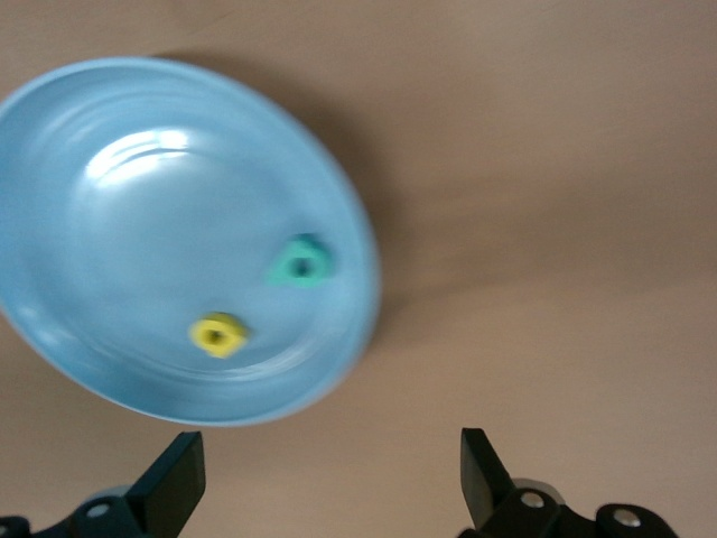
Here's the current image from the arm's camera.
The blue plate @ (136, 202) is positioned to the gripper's left.
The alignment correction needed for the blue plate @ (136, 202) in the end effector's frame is 0.105 metres left and 0.093 metres up.
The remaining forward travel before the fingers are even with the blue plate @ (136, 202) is 0.063 metres.
